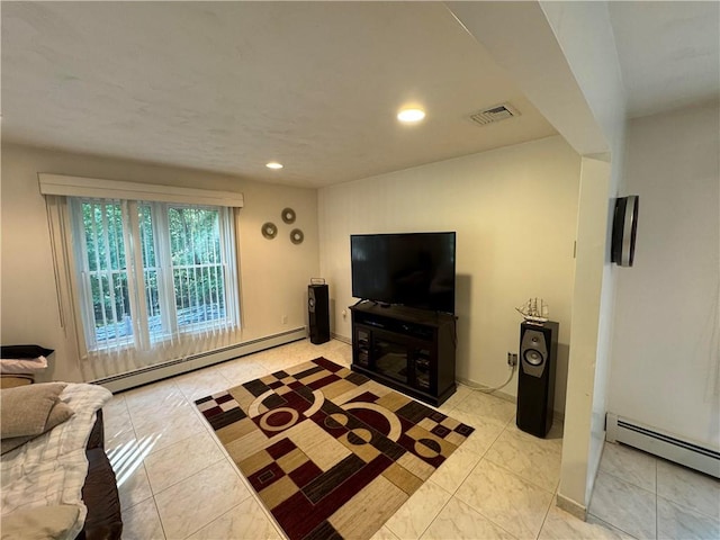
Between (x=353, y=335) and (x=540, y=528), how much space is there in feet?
7.07

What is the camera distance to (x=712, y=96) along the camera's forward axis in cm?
164

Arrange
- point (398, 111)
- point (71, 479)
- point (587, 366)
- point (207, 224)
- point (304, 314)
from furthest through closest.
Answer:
point (304, 314) → point (207, 224) → point (398, 111) → point (587, 366) → point (71, 479)

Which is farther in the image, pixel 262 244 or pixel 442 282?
pixel 262 244

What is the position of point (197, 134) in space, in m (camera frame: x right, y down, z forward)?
(-1.17, -0.98, 2.12)

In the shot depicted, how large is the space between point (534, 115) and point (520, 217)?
87 centimetres

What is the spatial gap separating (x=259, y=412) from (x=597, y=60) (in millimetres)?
3027

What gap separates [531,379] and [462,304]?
2.97 feet

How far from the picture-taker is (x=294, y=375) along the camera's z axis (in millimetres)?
3240

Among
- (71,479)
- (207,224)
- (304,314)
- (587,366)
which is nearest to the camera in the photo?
(71,479)

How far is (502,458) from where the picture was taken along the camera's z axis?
201 cm

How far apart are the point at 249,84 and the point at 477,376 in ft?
9.74

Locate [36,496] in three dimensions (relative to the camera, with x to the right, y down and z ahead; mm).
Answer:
(-1224, 858, 1112)

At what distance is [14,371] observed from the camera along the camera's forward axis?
225 cm

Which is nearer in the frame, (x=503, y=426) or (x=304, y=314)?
(x=503, y=426)

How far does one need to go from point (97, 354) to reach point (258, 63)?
3070mm

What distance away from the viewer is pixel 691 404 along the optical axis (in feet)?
6.15

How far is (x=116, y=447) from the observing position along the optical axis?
217cm

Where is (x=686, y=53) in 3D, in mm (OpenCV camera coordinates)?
(1414, -937, 1272)

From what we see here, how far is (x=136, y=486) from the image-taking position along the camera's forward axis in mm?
1821

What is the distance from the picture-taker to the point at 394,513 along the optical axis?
162cm

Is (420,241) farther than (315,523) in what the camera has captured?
Yes

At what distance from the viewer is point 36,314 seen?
2488mm
